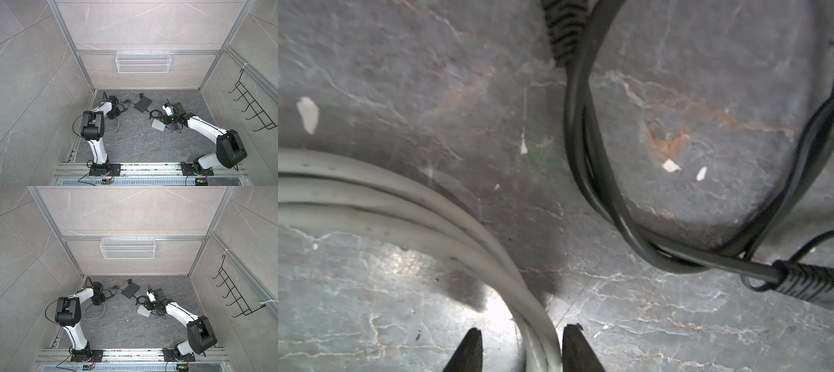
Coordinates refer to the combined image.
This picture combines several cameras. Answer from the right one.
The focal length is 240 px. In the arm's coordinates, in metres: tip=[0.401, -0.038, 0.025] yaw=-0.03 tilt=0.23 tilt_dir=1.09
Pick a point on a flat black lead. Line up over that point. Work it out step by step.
Flat black lead: pixel (582, 150)
Where the gripper would land: (518, 336)
Error right in the picture ≈ 0.020 m
Error up in the picture ≈ 0.069 m
Picture right, in the arm's axes = (cos(yaw), sin(yaw)) = (cos(-0.03), sin(-0.03)) = (1.000, -0.030)
Picture up, in the arm's axes = (-sin(yaw), cos(yaw)) = (0.030, 1.000)
Move = error right · picture right + error up · picture up = 0.020 · (1.000, -0.030) + 0.069 · (0.030, 1.000) = (0.022, 0.068) m
Goal = tip + move = (0.401, -0.038) + (0.022, 0.068) = (0.423, 0.030) m
Distance to move = √(0.022² + 0.068²) = 0.071 m
Lined up to begin with (within 0.02 m)? 0.071 ≥ 0.02, so no
